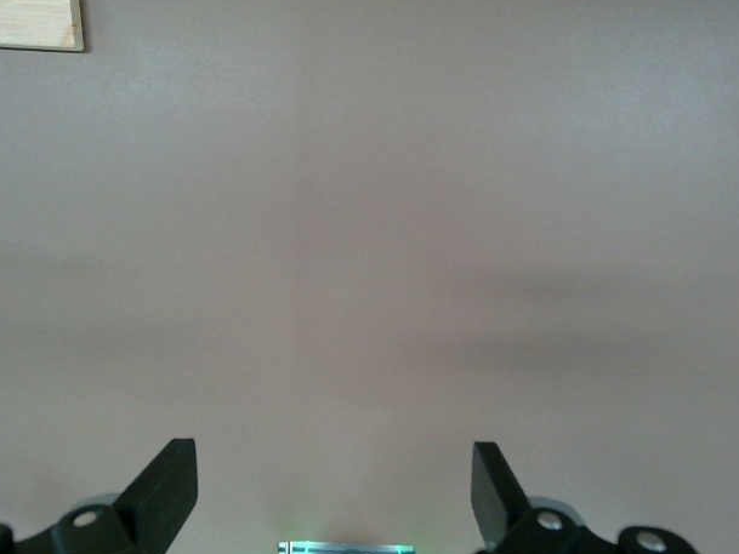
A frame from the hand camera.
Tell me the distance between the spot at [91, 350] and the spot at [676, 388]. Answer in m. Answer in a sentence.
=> The distance separating the spot at [91, 350] and the spot at [676, 388] is roughly 0.753 m.
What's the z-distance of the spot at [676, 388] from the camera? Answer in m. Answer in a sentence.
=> Along the camera's viewing axis, the spot at [676, 388] is 0.606 m out.
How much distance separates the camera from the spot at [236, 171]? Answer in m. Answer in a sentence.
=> In this image, the depth of the spot at [236, 171] is roughly 0.533 m.
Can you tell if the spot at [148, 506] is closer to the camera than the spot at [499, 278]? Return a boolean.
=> True
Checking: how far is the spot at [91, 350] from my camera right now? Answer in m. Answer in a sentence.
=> Measured from the camera, the spot at [91, 350] is 0.586 m away.
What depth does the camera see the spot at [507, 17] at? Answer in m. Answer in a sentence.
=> The distance between the camera and the spot at [507, 17] comes out to 0.495 m.
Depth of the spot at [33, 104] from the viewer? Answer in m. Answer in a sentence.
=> Along the camera's viewing axis, the spot at [33, 104] is 0.512 m out.
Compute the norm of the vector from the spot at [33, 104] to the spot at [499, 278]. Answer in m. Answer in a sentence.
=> Between the spot at [33, 104] and the spot at [499, 278], the distance is 0.561 m.
